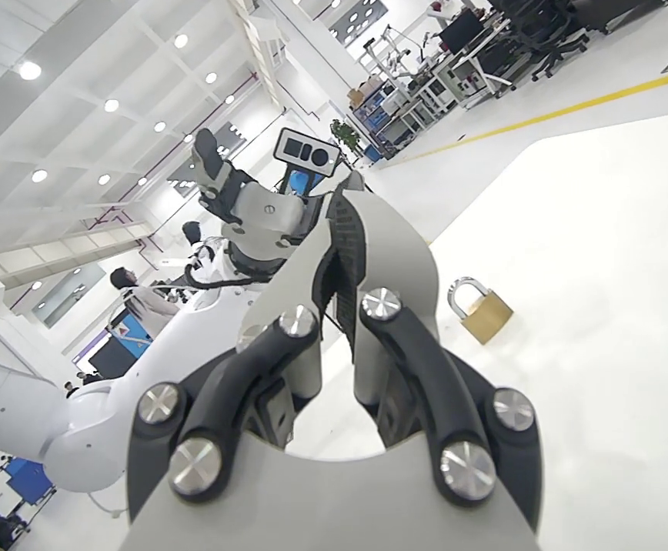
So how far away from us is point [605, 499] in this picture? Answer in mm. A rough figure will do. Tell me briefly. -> The camera's distance to point [605, 499] comes out to 204 millimetres.
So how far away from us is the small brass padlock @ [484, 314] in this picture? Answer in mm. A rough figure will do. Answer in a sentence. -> The camera's distance to the small brass padlock @ [484, 314] comes out to 366 millimetres.
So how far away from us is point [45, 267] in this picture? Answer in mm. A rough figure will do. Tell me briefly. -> The camera's distance to point [45, 267] comes out to 4918 millimetres.
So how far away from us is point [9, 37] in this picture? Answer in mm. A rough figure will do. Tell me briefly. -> The camera's distance to point [9, 37] comes out to 2512 millimetres.
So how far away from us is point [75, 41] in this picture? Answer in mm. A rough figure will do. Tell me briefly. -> The camera's distance to point [75, 41] comes out to 2967 millimetres.
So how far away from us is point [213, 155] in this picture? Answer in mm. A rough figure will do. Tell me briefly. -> The camera's distance to point [213, 155] comes out to 262 millimetres.
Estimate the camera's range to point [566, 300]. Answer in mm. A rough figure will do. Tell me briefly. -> From the lens, point [566, 300] is about 326 millimetres away.
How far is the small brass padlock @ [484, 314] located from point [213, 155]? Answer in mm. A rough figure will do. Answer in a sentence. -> From the small brass padlock @ [484, 314] to point [213, 155] it is 286 millimetres.
